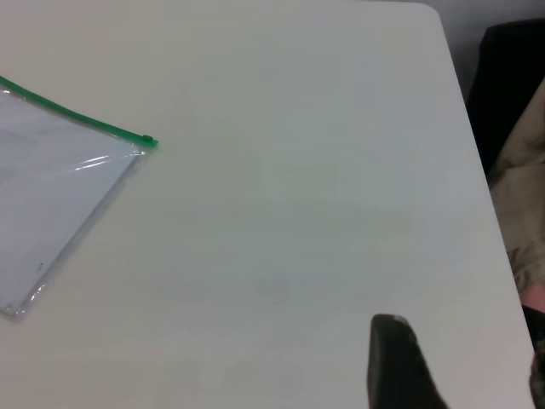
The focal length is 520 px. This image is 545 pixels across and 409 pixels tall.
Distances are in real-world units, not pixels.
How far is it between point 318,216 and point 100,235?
0.222 meters

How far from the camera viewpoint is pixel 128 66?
64.6 centimetres

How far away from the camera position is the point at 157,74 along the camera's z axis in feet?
2.105

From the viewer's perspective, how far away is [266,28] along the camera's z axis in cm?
69.7

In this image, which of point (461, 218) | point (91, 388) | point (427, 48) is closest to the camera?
point (91, 388)

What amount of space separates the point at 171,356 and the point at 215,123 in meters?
0.274

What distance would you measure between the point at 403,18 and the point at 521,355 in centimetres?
47.1

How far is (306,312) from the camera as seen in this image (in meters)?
0.488

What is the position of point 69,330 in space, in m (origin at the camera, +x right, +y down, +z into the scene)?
(-0.178, 0.109, 0.468)

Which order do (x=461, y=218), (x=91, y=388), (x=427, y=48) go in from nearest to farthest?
(x=91, y=388)
(x=461, y=218)
(x=427, y=48)

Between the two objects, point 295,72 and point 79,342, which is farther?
point 295,72

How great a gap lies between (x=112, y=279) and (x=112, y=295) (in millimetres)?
17

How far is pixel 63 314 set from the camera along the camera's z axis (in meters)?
0.475

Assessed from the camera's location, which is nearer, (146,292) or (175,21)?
(146,292)

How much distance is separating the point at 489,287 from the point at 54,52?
22.55 inches

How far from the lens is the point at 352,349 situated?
471 millimetres

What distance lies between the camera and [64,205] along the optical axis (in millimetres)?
536

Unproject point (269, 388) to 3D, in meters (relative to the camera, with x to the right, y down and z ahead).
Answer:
(0.001, 0.155, 0.449)

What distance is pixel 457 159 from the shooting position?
0.594 m

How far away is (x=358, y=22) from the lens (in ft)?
2.341

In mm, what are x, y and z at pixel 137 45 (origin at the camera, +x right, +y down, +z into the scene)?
(-166, -209, 667)

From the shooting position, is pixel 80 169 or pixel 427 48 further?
pixel 427 48

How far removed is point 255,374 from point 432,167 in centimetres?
30.4
